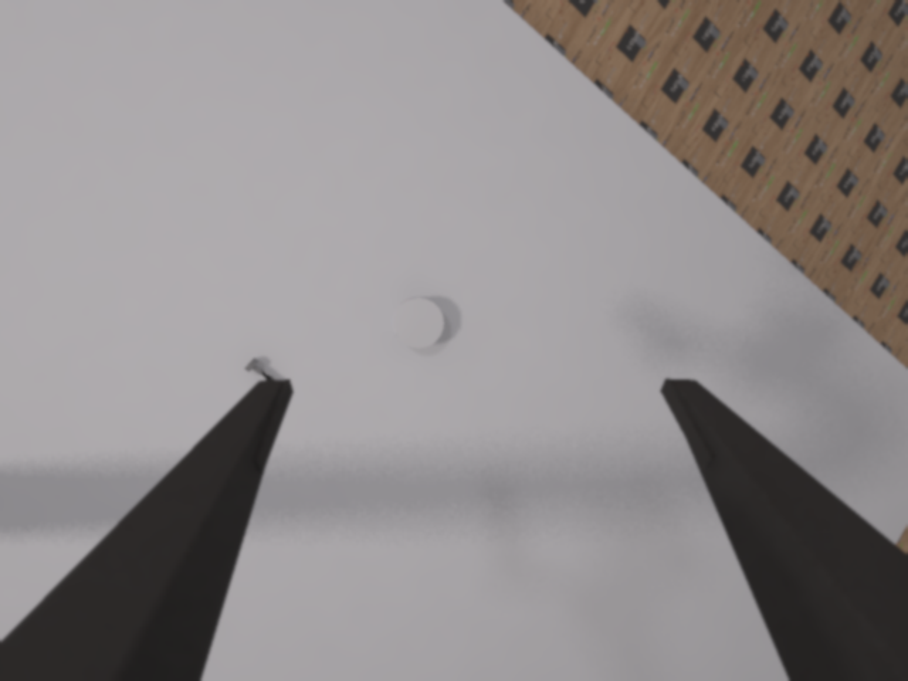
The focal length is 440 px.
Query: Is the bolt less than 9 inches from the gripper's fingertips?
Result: No.
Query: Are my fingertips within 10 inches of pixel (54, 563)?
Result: No.
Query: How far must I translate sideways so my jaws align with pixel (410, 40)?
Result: Left: 1.5 inches.
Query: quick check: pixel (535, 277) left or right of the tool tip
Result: Right.
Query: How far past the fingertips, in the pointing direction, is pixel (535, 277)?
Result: 10.7 inches.
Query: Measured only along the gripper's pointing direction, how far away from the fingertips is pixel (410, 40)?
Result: 13.7 inches.
